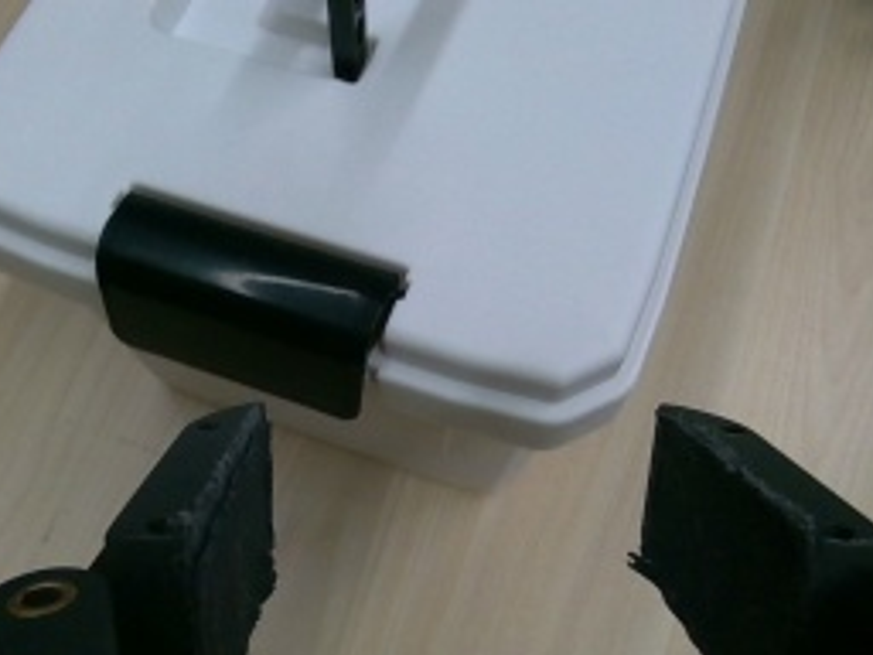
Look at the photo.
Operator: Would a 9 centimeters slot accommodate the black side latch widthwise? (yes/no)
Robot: Yes.
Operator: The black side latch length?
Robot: ~7 centimeters.
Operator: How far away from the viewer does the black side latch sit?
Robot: ~16 centimeters.
